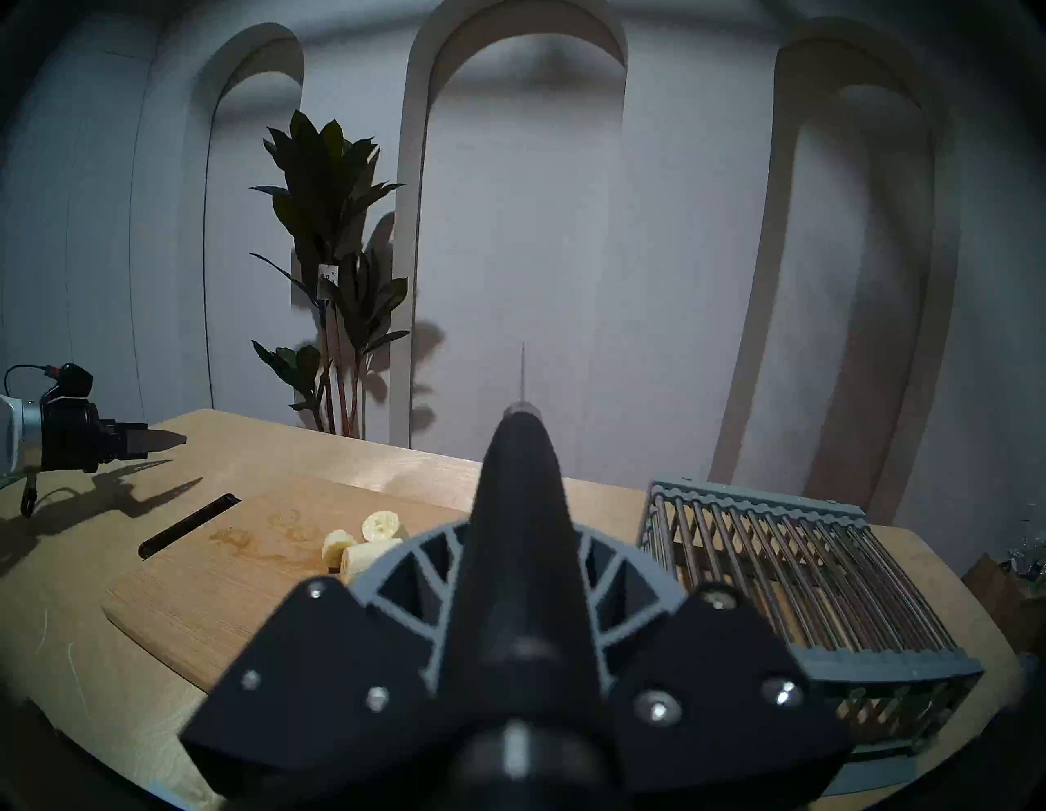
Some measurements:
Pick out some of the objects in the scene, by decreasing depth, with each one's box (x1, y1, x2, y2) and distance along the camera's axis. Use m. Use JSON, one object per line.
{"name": "green potted plant", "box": [252, 111, 409, 437], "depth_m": 1.257}
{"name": "banana piece", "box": [362, 510, 406, 542], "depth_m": 0.336}
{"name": "banana piece", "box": [322, 529, 357, 570], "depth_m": 0.312}
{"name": "banana piece", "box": [340, 538, 402, 585], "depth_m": 0.295}
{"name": "wooden cutting board", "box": [102, 477, 464, 691], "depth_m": 0.253}

